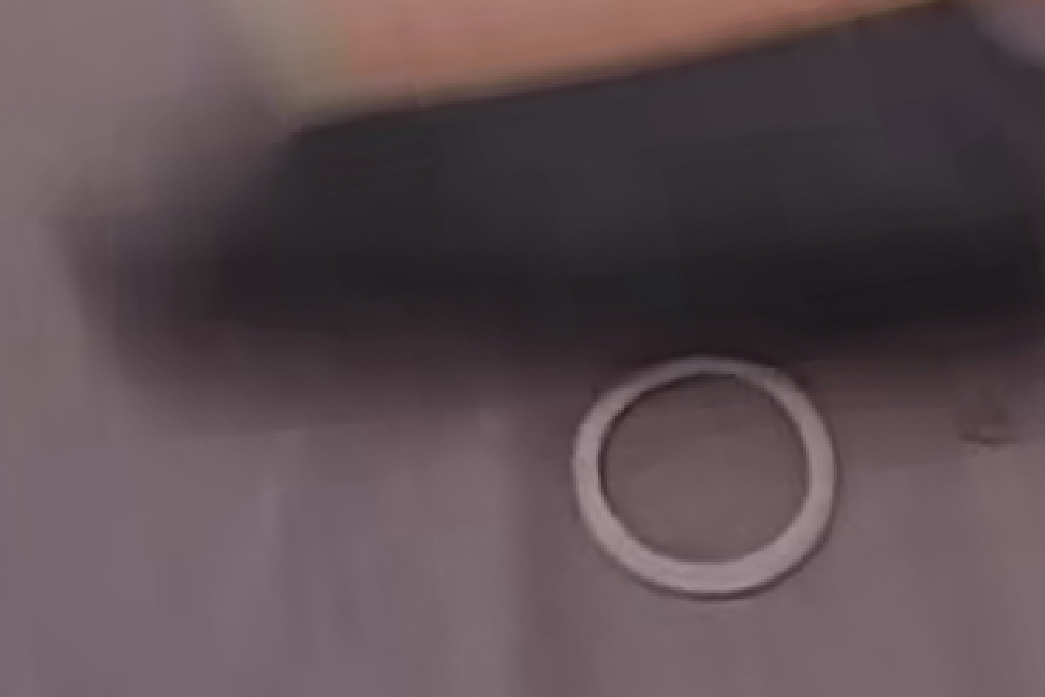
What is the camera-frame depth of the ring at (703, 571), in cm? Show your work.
Opposite edges: (569, 479), (839, 479)
Actual size across the line of sight ≈ 5.9 cm
Apparent size = 839 − 569 = 270 px
Focal length ≈ 2210 px
Depth = focal length × actual size / apparent size = 2210 × 5.9 / 270 = 48.3 cm
